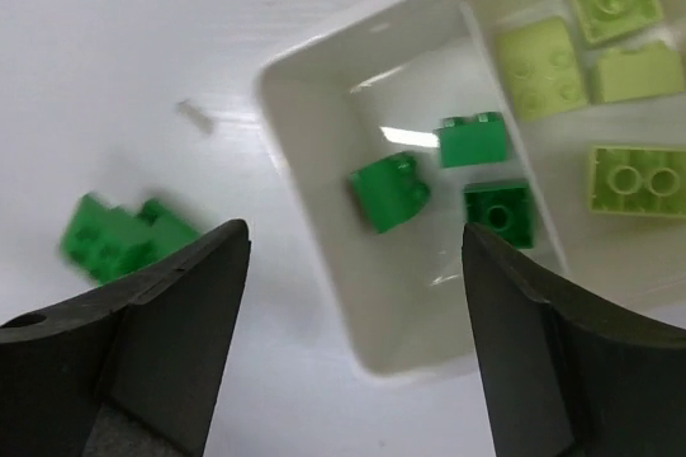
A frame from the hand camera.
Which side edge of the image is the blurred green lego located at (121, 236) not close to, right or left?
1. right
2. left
1.
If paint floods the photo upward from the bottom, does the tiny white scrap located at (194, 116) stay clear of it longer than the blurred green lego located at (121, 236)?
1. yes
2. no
1.
